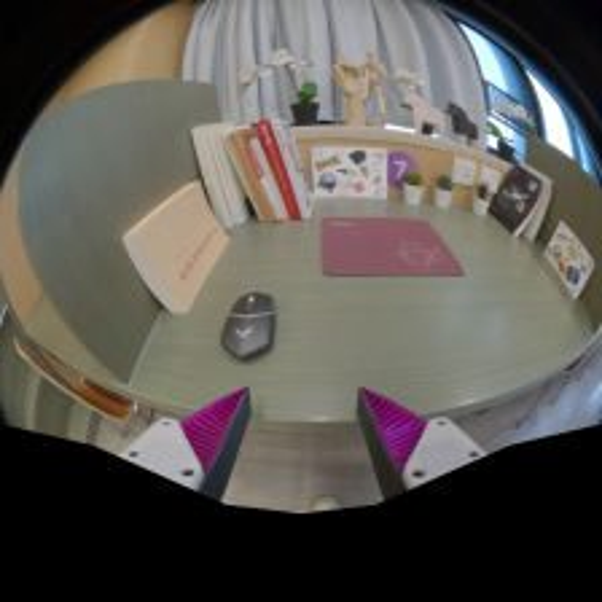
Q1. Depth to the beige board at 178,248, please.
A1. 34 centimetres

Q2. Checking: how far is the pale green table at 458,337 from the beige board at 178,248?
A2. 43 centimetres

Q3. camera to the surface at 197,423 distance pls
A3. 10 centimetres

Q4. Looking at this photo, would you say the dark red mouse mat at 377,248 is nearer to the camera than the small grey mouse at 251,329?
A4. Nope

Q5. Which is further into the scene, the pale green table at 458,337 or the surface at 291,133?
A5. The surface at 291,133

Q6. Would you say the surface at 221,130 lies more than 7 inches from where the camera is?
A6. Yep

